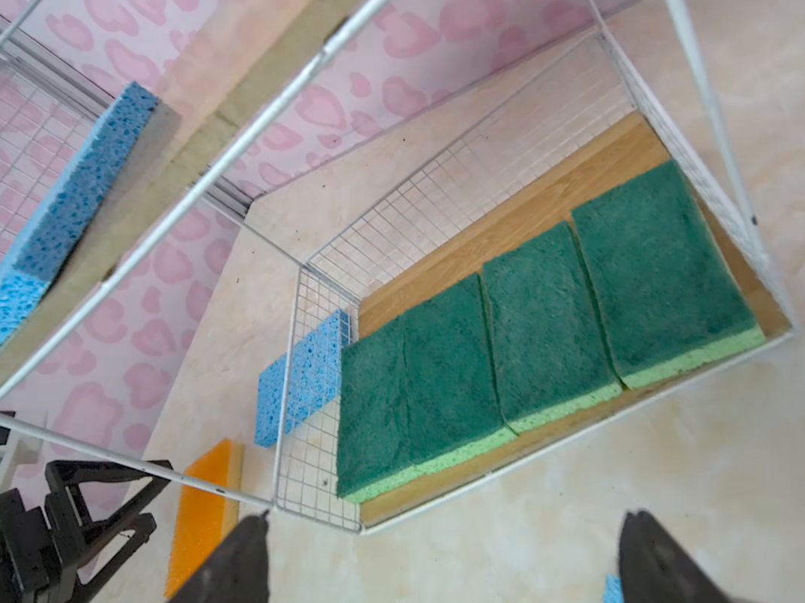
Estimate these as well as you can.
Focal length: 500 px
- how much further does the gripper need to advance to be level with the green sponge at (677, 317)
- roughly 15.3 centimetres
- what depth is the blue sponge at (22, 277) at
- roughly 17.8 centimetres
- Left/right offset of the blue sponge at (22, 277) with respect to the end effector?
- left: 14.6 centimetres
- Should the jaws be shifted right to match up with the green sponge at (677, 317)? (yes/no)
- yes
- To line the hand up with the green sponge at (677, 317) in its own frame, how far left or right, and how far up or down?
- right: 12.3 centimetres and down: 5.4 centimetres
